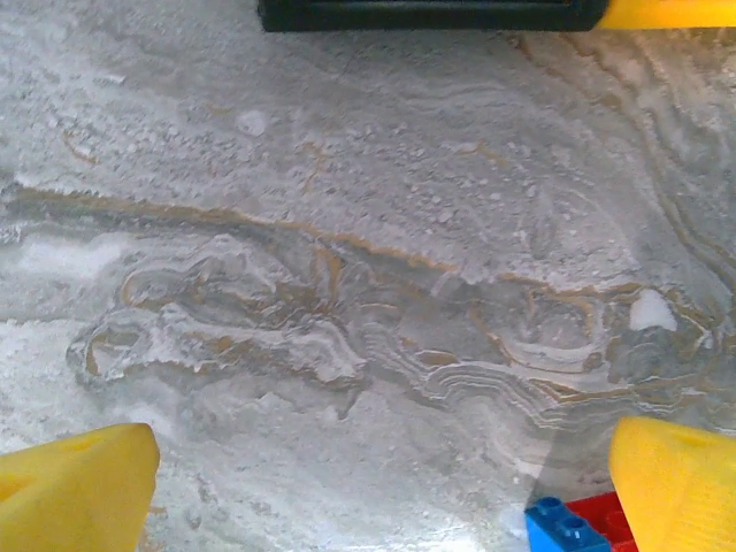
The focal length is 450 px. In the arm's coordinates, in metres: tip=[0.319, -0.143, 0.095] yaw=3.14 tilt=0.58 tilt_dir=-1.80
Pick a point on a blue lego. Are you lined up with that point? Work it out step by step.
Blue lego: pixel (556, 529)
Spot straight below the gripper: (349, 393)
Error right in the image ≈ 0.072 m
Error up in the image ≈ -0.047 m
Image right, in the arm's axes = (cos(yaw), sin(yaw)) = (cos(3.14), sin(3.14)) = (-1.000, 0.002)
Image up, in the arm's axes = (-sin(yaw), cos(yaw)) = (-0.002, -1.000)
Move = error right · image right + error up · image up = 0.072 · (-1.000, 0.002) + (-0.047) · (-0.002, -1.000) = (-0.072, 0.047) m
Target = tip + move = (0.319, -0.143) + (-0.072, 0.047) = (0.247, -0.096) m
Distance to move = √((-0.072)² + 0.047²) = 0.086 m
Lined up (within 0.02 m)? 0.086 ≥ 0.02, so no
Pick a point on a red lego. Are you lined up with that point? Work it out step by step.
Red lego: pixel (602, 511)
Spot straight below the gripper: (349, 393)
Error right in the image ≈ 0.095 m
Error up in the image ≈ -0.046 m
Image right, in the arm's axes = (cos(yaw), sin(yaw)) = (cos(3.14), sin(3.14)) = (-1.000, 0.002)
Image up, in the arm's axes = (-sin(yaw), cos(yaw)) = (-0.002, -1.000)
Move = error right · image right + error up · image up = 0.095 · (-1.000, 0.002) + (-0.046) · (-0.002, -1.000) = (-0.095, 0.046) m
Target = tip + move = (0.319, -0.143) + (-0.095, 0.046) = (0.224, -0.097) m
Distance to move = √((-0.095)² + 0.046²) = 0.106 m
Lined up (within 0.02 m)? 0.106 ≥ 0.02, so no
